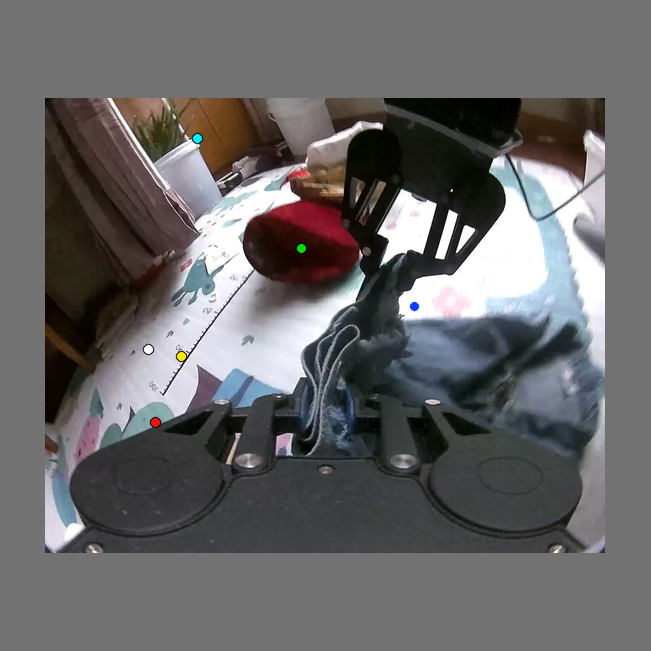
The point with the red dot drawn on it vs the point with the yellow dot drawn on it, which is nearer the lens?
The point with the red dot drawn on it.
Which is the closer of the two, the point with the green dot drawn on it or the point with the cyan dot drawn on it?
The point with the green dot drawn on it.
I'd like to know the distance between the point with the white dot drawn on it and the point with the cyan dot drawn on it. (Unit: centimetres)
135.4 centimeters.
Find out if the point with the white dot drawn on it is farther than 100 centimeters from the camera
No.
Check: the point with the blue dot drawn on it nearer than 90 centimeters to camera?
Yes.
